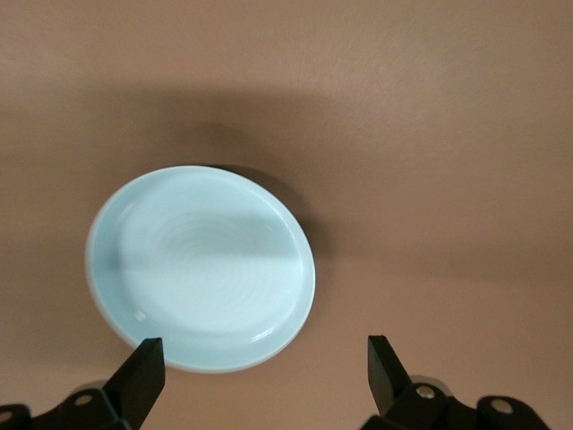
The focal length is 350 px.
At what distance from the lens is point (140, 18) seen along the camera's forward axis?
231mm

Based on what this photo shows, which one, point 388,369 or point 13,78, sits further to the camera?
point 13,78

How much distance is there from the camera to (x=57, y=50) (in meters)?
0.240

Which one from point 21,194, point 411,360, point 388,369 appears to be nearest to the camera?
point 388,369

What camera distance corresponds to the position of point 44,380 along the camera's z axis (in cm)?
33.7

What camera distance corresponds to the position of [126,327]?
11.79 inches

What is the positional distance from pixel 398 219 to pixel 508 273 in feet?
0.340

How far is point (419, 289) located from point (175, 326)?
21.3 cm

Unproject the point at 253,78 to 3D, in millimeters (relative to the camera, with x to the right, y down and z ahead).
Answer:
(-24, -96, 240)

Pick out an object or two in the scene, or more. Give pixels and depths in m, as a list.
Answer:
- plate (200,268): 0.288 m

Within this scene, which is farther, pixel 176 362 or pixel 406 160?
pixel 176 362

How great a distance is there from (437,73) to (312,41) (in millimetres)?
88

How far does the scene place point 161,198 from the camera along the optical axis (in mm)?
269

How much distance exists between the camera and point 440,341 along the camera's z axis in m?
0.302

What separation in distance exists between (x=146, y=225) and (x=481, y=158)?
0.260 metres

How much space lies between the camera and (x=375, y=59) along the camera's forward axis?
23.3 cm

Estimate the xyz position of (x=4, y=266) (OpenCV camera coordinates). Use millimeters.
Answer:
(-246, 43, 298)

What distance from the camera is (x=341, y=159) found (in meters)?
0.255
